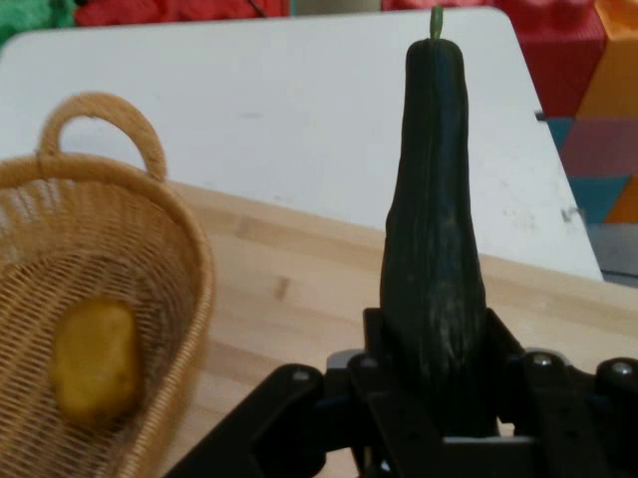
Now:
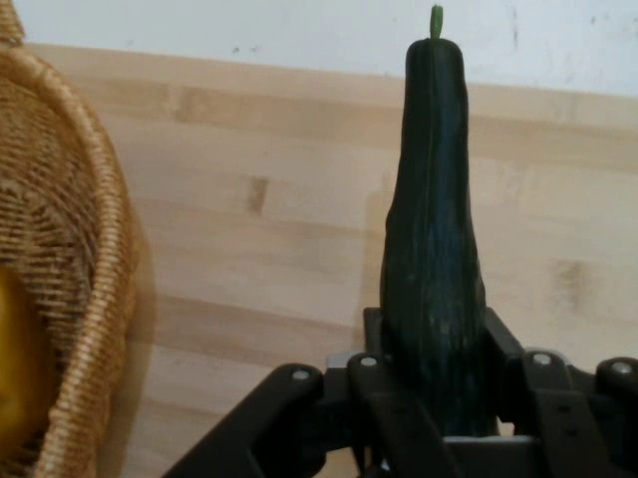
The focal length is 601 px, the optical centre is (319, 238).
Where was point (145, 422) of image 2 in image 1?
[192, 419]
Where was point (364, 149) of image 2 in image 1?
[353, 269]
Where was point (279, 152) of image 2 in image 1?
[299, 264]
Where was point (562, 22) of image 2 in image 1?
[486, 210]
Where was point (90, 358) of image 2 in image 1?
[189, 355]
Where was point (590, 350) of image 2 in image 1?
hidden
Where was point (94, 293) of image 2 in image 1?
[195, 321]
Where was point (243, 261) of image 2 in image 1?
[268, 327]
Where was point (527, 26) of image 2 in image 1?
hidden
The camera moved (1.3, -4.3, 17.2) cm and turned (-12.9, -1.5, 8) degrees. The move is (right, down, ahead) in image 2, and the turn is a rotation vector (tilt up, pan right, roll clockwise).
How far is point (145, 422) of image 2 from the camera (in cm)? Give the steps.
In image 1: (192, 419)
Lens distortion: small
With the camera's turn undone = (192, 419) rotated by (12.9, 1.5, -8) degrees = (229, 292)
Shift in y = 292 − 422 = -130 px
Pixels from centre = 292 − 238 = 54 px
Depth = (focal length × move down − pixels from centre × move ahead) / shift = (601 × (-4.3) − 54 × 17.2) / (-130) = (-2584.3 − 928.8) / (-130) = -3513.1 / (-130) = 27.0 cm
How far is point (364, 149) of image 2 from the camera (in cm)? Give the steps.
In image 1: (353, 269)
Lens distortion: small
With the camera's turn undone = (353, 269) rotated by (12.9, 1.5, -8) degrees = (364, 127)
Shift in y = 127 − 149 = -22 px
Pixels from centre = 127 − 238 = -111 px
Depth = (focal length × move down − pixels from centre × move ahead) / shift = (601 × (-4.3) − (-111) × 17.2) / (-22) = (-2584.3 − (-1909.2)) / (-22) = -675.1 / (-22) = 30.7 cm
